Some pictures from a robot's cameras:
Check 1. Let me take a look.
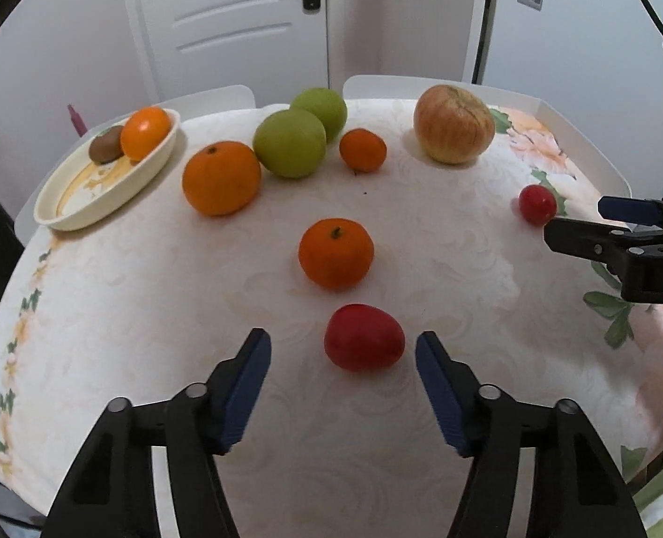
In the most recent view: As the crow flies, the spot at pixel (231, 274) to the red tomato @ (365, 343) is 4 inches.
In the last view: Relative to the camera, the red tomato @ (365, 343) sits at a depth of 4 inches.
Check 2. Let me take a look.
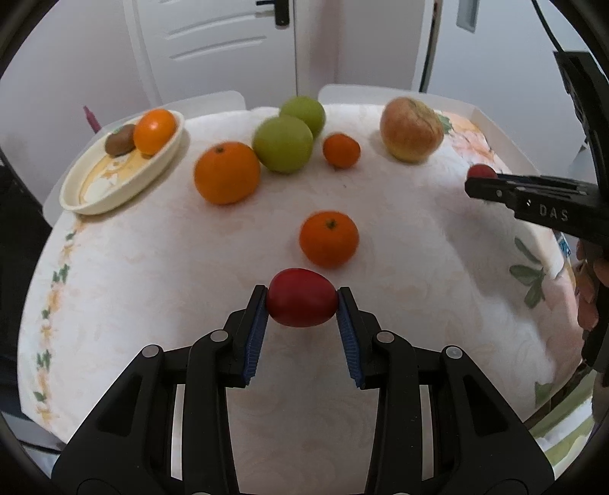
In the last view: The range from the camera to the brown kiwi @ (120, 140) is 9 inches.
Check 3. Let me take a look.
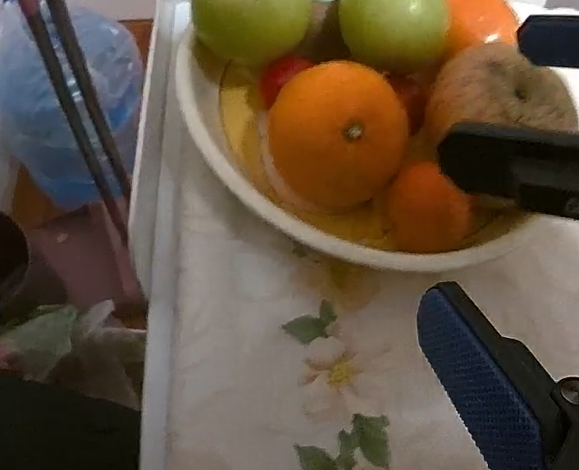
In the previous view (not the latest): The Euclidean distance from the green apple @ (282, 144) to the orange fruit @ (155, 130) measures 6 inches.
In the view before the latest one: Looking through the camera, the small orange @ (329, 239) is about 5 inches away.
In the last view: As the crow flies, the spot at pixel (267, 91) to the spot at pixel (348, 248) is 3 inches.
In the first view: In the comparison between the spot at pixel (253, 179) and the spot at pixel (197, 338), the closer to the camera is the spot at pixel (197, 338).
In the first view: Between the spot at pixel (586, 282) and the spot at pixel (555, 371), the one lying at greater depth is the spot at pixel (586, 282).
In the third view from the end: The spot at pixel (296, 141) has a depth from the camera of 7 inches.
